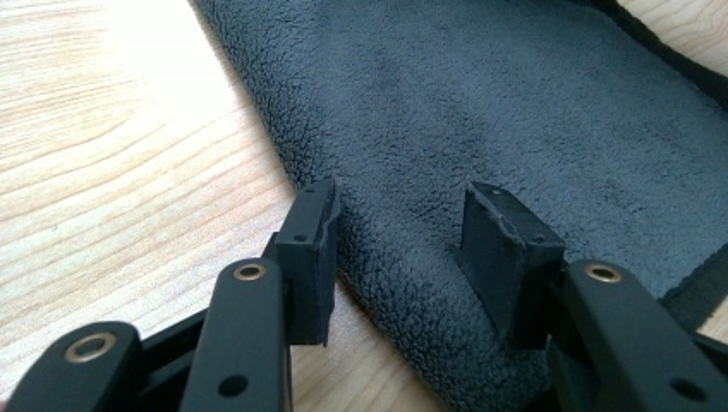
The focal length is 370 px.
How far back from the lens is the worktop at [110, 146]? Tell me briefly.

Maybe 123mm.

Which is nearest the camera out of the spot at pixel [150, 244] and the cloth at [479, 121]? Answer in a sentence.

That's the spot at pixel [150, 244].

How far away does the spot at pixel [373, 323] sit from the point where this was shot? Answer in a sentence.

I'd say 95mm.

Tell me: the spot at pixel [196, 193] or the spot at pixel [84, 38], which is nearer the camera? Tell me briefly.

The spot at pixel [196, 193], by the look of it.

Which is the more distant of the spot at pixel [488, 292] and the spot at pixel [277, 79]? Answer in a sentence.

The spot at pixel [277, 79] lies farther out.

Estimate the distance from the camera to the spot at pixel [507, 141]. Answer in a sentence.

That's 134mm.

Now find how far the worktop at [110, 146] is from the cloth at [479, 121]. Tell me briefly.

Best guess: 129mm.

How far is it from the spot at pixel [196, 193] over to the spot at pixel [507, 141]? Answer in a sentence.

That's roughly 108mm.

